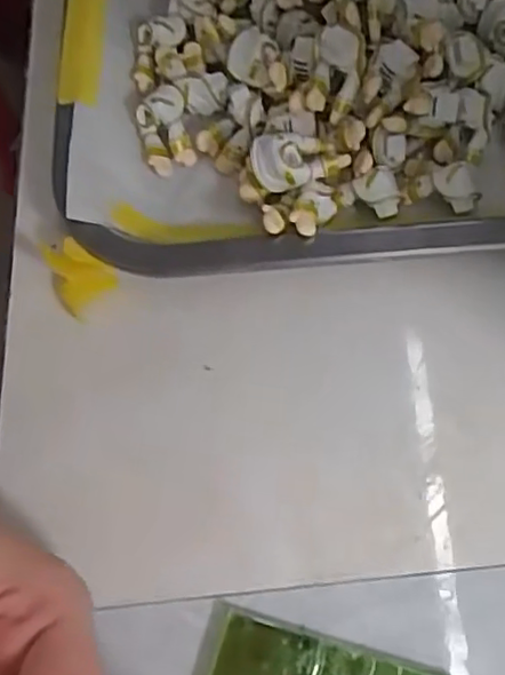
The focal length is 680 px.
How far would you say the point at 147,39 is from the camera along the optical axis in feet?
0.898

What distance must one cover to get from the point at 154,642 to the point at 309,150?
0.166 metres

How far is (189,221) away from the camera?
10.17 inches

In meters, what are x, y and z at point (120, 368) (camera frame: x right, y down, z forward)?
(-0.044, 0.011, 0.246)

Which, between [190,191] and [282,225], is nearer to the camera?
[282,225]

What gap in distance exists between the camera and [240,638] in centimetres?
20.9

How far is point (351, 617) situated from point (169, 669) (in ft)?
0.183

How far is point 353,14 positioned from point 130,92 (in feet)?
0.300

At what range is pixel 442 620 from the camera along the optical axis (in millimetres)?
204

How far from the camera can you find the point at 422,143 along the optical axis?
0.820 ft

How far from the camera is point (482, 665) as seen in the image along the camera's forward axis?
0.650ft

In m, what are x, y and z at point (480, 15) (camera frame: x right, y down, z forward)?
(0.092, -0.130, 0.261)

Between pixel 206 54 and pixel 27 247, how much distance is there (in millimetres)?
100

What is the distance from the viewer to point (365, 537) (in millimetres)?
216

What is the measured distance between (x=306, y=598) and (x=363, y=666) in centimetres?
2.6

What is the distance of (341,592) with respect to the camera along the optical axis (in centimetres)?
21.1

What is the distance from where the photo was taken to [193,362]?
24.2 centimetres

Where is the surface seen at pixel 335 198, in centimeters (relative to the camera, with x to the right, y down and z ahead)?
(3.1, -5.1, 24.5)

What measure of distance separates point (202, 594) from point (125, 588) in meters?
0.024
